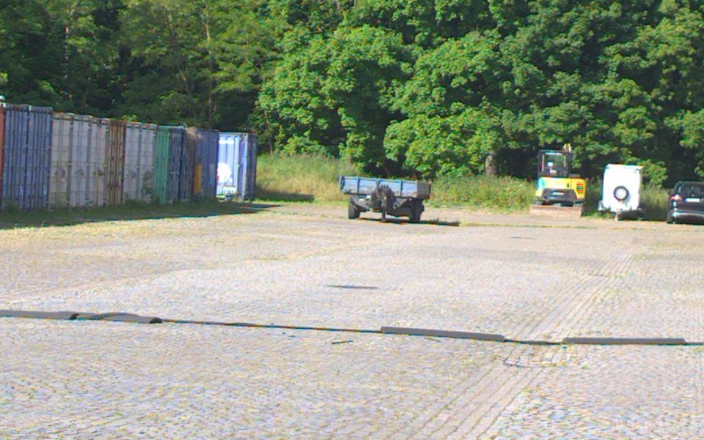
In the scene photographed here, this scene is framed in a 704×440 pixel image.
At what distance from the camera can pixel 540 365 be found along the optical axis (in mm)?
24313

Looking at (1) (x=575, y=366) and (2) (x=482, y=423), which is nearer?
(2) (x=482, y=423)

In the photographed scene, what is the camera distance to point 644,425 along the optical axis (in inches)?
689

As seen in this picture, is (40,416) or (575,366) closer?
(40,416)

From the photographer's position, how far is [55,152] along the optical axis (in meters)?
66.1

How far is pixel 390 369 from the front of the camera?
21567 millimetres

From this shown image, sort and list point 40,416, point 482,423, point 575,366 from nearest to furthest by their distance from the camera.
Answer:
point 40,416, point 482,423, point 575,366

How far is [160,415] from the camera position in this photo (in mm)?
16308

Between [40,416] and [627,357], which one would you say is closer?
[40,416]

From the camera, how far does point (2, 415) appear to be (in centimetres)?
1555

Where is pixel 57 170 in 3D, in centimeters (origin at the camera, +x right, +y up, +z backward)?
(-719, 121, -6640)

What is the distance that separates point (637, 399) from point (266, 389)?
111 inches

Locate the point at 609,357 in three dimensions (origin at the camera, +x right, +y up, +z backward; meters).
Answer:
(2.37, -1.25, -25.01)

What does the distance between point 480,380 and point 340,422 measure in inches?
187

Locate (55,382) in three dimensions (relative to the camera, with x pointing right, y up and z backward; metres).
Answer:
(-2.00, -1.08, -18.26)

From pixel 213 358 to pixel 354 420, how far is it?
184 inches

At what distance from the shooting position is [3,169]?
6087cm

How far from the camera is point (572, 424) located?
684 inches

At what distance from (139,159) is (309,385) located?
188 feet

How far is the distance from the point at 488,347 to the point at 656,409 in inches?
262

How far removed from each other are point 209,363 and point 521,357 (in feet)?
15.7

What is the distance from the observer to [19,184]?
6222 centimetres

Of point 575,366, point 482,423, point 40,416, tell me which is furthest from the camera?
point 575,366
